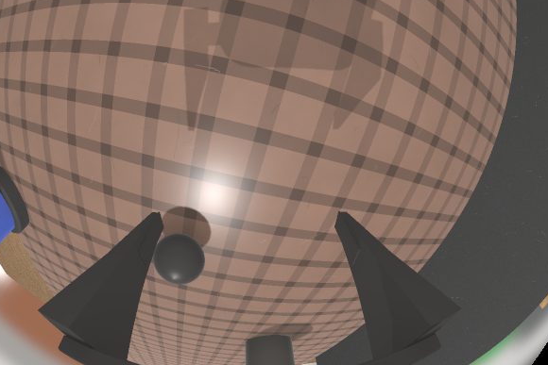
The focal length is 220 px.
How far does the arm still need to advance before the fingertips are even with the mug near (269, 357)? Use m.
0.011 m

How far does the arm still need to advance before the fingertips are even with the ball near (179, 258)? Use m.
0.017 m

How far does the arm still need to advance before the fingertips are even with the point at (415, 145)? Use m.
0.051 m

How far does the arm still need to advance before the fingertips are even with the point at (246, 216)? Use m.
0.049 m

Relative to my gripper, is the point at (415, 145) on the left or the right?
Right

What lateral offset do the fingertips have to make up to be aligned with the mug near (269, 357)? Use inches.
Right by 1.1 in

